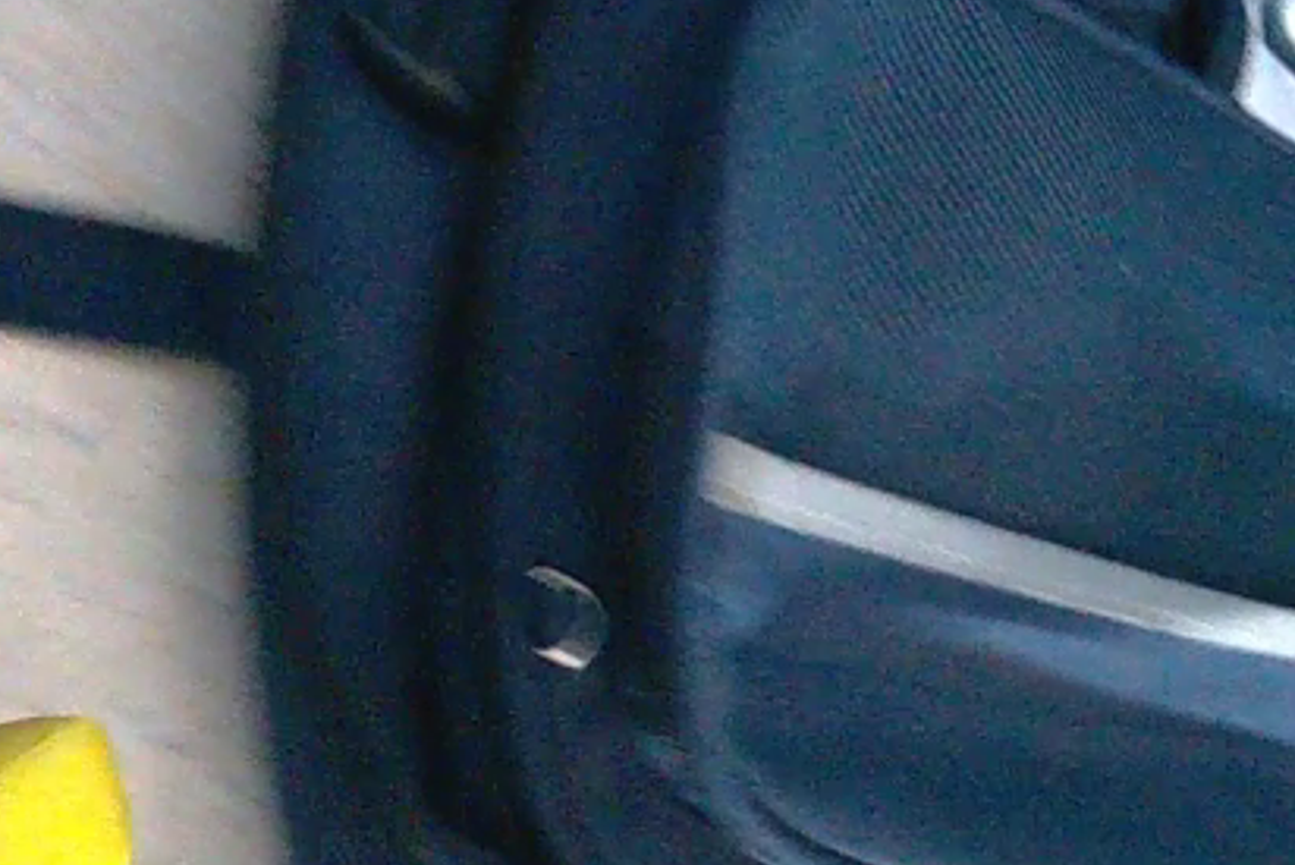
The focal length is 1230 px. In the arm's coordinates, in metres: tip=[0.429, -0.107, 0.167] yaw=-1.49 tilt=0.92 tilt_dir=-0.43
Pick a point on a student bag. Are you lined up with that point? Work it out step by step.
Student bag: pixel (1026, 322)
Spot straight below the gripper: (302, 755)
Offset right in the image ≈ 0.106 m
Offset up in the image ≈ 0.076 m
Image right, in the arm's axes = (cos(yaw), sin(yaw)) = (cos(-1.49), sin(-1.49)) = (0.081, -0.997)
Image up, in the arm's axes = (-sin(yaw), cos(yaw)) = (0.997, 0.081)
Move = offset right × image right + offset up × image up = 0.106 × (0.081, -0.997) + 0.076 × (0.997, 0.081) = (0.084, -0.100) m
Target = tip + move = (0.429, -0.107) + (0.084, -0.100) = (0.513, -0.207) m
Length of the move = √(0.084² + (-0.100)²) = 0.131 m
Lined up (within 0.02 m)? 0.131 ≥ 0.02, so no
